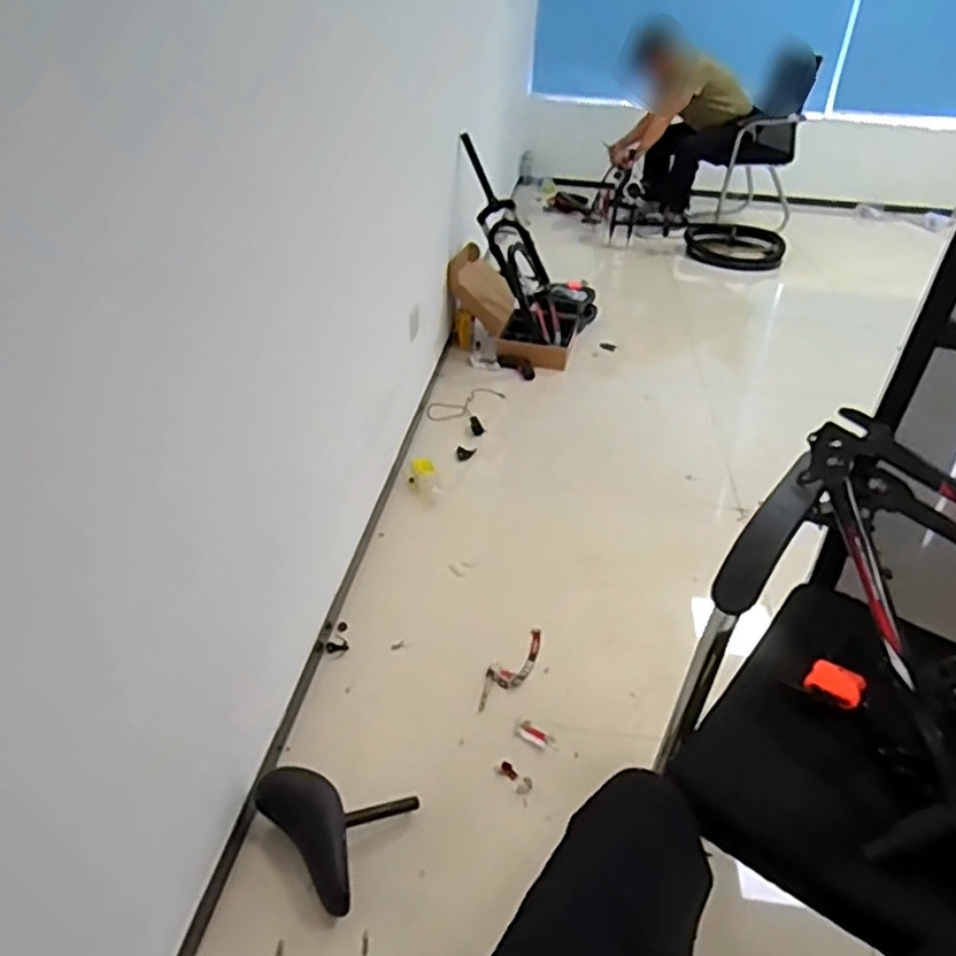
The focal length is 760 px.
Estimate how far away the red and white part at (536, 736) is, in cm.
135.2
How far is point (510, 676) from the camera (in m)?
1.484
